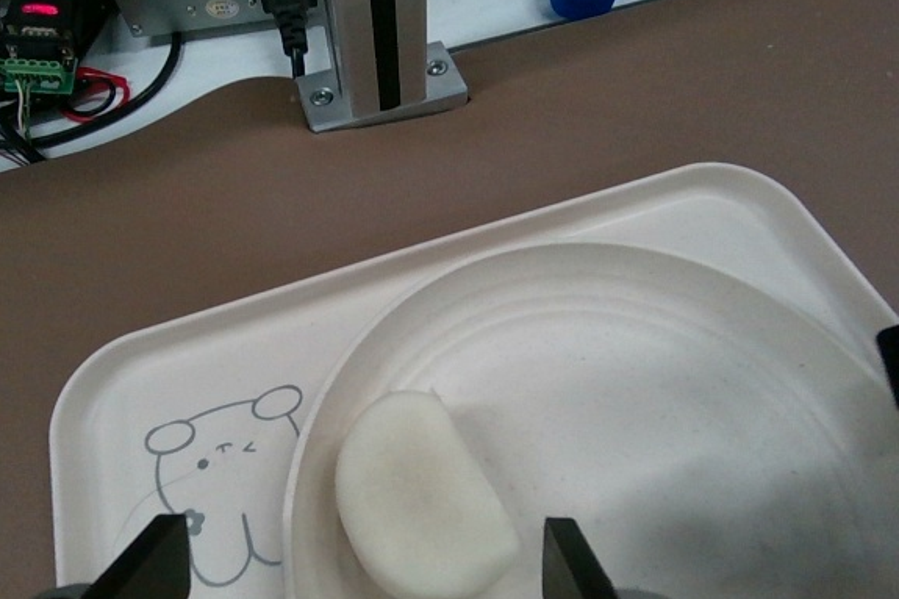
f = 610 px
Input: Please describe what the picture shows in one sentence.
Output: A pale, rounded, bun-like item rests on a round off-white plate set on a tray bearing a line drawing of an animal, with the dark tips of a gripper at the bottom and some electronic equipment at the top left.
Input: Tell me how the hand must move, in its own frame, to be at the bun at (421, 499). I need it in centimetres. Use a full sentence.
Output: From the current fingertip position, the bun at (421, 499) is reached by moving 1.5 centimeters right, 1.4 centimeters up and 0.3 centimeters forward.
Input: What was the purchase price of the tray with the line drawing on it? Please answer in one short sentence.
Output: The price of the tray cannot be determined from the photo.
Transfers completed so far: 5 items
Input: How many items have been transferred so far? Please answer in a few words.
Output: 5 items
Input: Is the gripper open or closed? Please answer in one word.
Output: Open
